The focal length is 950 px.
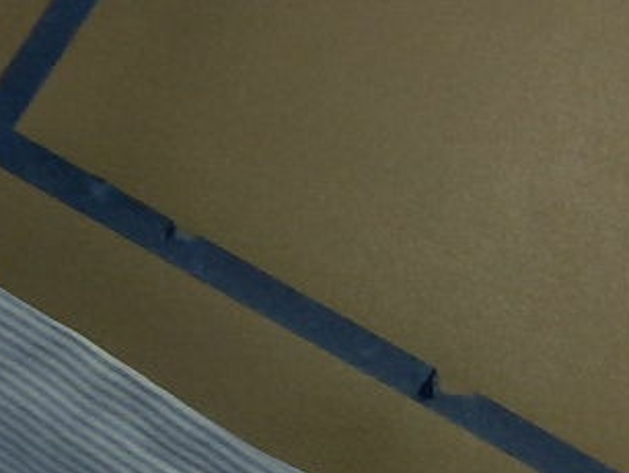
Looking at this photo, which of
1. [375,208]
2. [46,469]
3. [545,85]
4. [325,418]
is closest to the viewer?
[46,469]

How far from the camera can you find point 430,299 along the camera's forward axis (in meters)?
0.240

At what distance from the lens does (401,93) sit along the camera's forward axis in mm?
257

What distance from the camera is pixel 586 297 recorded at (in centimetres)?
25.1

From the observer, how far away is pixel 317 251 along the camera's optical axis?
0.237 meters

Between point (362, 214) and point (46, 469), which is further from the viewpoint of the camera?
point (362, 214)

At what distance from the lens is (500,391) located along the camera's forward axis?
23.7 cm

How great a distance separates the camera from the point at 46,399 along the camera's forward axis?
195 mm

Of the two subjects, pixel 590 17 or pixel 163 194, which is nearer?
pixel 163 194

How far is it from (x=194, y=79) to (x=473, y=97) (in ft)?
0.243

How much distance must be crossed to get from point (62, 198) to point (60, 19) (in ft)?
0.156

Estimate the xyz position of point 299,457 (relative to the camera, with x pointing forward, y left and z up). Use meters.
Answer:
(0.220, 0.003, -0.052)

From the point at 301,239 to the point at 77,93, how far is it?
6.6 centimetres

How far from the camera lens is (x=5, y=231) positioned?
220 mm

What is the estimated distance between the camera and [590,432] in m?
0.239

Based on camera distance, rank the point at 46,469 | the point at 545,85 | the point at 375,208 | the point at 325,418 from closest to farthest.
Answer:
the point at 46,469
the point at 325,418
the point at 375,208
the point at 545,85

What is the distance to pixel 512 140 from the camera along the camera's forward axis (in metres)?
0.260

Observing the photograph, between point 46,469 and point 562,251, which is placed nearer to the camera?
point 46,469

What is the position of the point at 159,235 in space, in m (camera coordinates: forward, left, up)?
(0.229, 0.038, 0.000)

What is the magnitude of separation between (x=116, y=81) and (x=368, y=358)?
0.306 feet

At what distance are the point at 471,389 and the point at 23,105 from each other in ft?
0.427

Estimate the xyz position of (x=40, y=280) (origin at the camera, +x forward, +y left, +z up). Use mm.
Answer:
(219, 64, -10)

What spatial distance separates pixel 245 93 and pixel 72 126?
4.5cm
